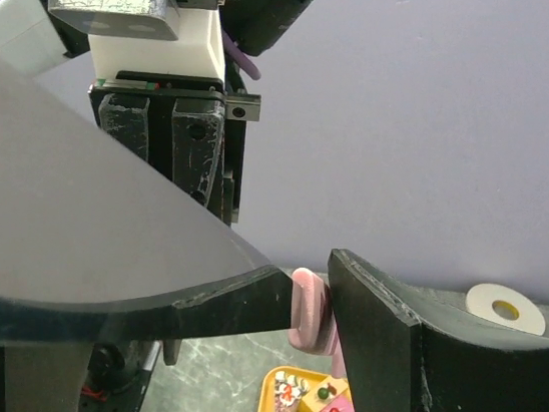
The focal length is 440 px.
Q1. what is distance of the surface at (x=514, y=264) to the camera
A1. Approximately 31.3 inches

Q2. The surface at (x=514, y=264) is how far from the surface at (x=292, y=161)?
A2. Approximately 17.2 inches

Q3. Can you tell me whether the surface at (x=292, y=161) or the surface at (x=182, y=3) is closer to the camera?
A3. The surface at (x=182, y=3)

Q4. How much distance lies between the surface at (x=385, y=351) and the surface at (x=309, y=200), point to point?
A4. Approximately 25.9 inches

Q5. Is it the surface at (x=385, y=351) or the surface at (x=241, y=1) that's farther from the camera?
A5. The surface at (x=241, y=1)

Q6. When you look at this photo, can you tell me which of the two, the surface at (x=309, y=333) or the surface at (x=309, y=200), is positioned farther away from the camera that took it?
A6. The surface at (x=309, y=200)

